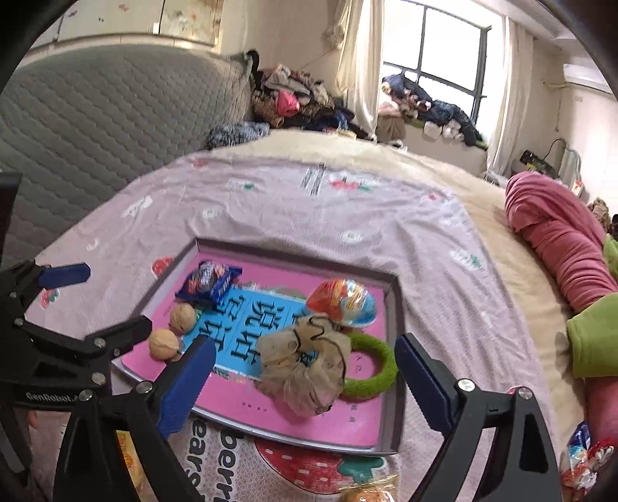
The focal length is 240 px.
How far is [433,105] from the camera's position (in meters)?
1.895

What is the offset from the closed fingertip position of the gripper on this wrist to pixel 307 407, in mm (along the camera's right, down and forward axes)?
(-1, 73, 38)

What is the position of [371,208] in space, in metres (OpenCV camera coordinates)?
(0.140, -0.134, 0.489)

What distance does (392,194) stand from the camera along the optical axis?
0.582 meters

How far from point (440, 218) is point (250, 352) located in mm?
514

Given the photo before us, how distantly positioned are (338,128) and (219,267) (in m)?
1.681

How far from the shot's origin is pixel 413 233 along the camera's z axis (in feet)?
1.377

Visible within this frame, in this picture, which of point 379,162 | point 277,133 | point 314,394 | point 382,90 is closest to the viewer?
point 314,394

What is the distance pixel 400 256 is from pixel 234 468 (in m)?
0.370

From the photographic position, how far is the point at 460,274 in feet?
1.155

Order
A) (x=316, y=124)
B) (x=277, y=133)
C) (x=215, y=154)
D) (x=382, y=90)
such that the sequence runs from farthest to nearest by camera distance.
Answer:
1. (x=382, y=90)
2. (x=316, y=124)
3. (x=277, y=133)
4. (x=215, y=154)

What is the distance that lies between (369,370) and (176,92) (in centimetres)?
113.8

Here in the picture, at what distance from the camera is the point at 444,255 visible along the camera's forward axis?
1.278ft

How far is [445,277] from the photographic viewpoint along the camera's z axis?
0.344 meters

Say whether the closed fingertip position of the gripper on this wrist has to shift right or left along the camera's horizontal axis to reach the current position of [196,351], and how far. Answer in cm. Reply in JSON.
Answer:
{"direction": "left", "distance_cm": 5.1}

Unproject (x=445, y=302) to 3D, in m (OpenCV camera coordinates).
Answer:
(0.206, 0.048, 0.307)

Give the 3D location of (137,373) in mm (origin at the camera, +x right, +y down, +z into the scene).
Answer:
(-186, 114, 193)

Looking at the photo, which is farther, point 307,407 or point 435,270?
point 435,270

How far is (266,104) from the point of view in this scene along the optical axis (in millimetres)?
1314

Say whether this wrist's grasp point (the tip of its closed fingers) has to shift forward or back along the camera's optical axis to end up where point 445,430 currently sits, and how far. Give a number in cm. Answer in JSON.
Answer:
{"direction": "back", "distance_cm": 7.3}

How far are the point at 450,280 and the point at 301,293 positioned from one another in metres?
0.247

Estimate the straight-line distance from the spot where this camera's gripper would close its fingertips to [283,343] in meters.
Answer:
0.078

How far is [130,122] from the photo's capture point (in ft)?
1.703

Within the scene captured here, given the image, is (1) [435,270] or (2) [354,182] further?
(2) [354,182]

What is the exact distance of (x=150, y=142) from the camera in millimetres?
640

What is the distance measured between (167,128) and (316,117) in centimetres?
111.2

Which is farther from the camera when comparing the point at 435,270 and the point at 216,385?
the point at 435,270
